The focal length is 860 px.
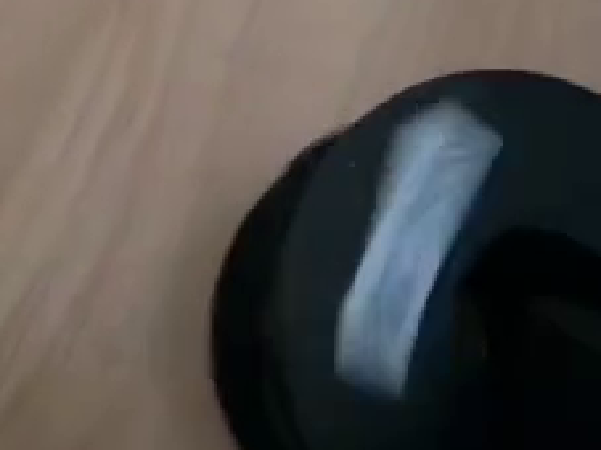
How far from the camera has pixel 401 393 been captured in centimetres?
10.3

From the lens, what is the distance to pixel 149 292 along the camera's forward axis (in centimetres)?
13.0

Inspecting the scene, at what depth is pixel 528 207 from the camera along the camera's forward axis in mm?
111

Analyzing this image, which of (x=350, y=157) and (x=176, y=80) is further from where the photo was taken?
(x=176, y=80)

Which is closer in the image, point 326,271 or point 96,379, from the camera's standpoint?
point 326,271

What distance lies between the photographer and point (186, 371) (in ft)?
0.424

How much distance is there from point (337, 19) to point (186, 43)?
2.8cm

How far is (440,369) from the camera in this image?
0.105 m

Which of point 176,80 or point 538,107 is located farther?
point 176,80

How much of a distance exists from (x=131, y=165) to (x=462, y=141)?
51 mm

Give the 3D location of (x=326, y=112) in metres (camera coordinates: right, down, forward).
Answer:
(0.004, -0.019, 0.146)

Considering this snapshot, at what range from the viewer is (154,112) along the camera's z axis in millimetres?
135

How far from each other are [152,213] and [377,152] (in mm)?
41

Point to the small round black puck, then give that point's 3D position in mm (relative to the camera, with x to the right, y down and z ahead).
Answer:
(459, 337), at (18, 13, 106)

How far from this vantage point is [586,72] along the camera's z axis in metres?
0.166

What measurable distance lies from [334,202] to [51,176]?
0.048m

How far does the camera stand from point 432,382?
10.5 centimetres

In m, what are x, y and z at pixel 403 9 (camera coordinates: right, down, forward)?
(0.018, -0.038, 0.155)
